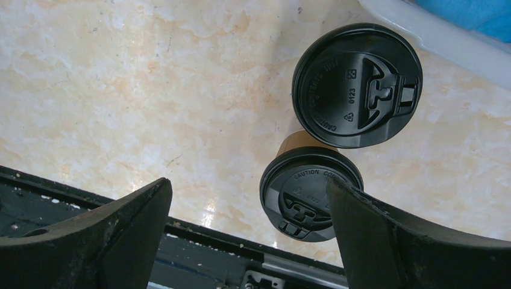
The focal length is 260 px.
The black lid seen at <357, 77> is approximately 8.4 cm in width.
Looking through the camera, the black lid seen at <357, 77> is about 17.4 cm away.
